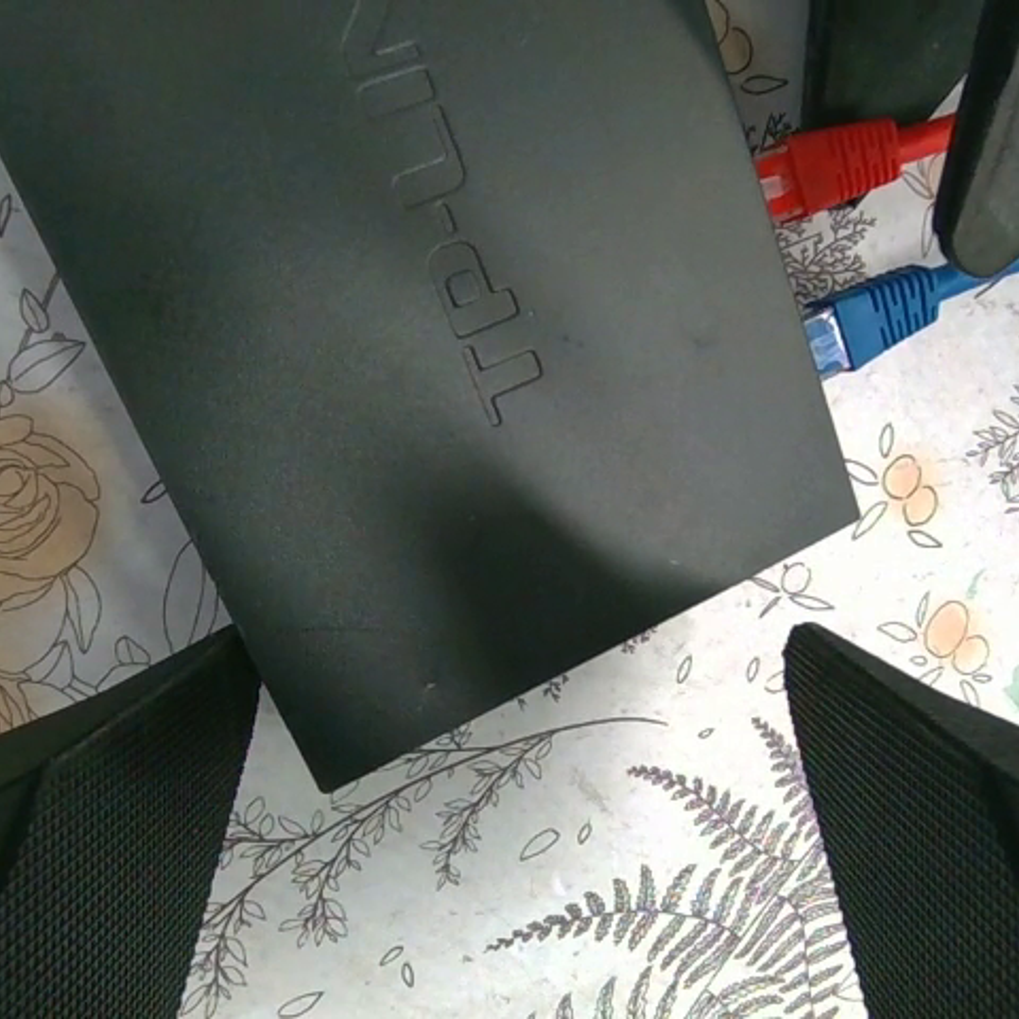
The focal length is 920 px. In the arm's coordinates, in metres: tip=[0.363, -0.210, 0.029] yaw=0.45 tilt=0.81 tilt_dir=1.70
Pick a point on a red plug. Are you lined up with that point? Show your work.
Red plug: at (843, 160)
Going straight down, the gripper lands at: (526, 634)
Error right in the picture: about 0.056 m
Error up in the picture: about 0.079 m
Picture right, in the arm's axes = (cos(yaw), sin(yaw)) = (cos(0.45), sin(0.45)) = (0.900, 0.435)
Picture up, in the arm's axes = (-sin(yaw), cos(yaw)) = (-0.435, 0.900)
Move = error right * picture right + error up * picture up = 0.056 * (0.900, 0.435) + 0.079 * (-0.435, 0.900) = (0.016, 0.095) m
Target = tip + move = (0.363, -0.210) + (0.016, 0.095) = (0.379, -0.115) m
Distance to move = sqrt(0.016^2 + 0.095^2) = 0.096 m
Lined up (within 0.02 m)? 0.096 >= 0.02, so no
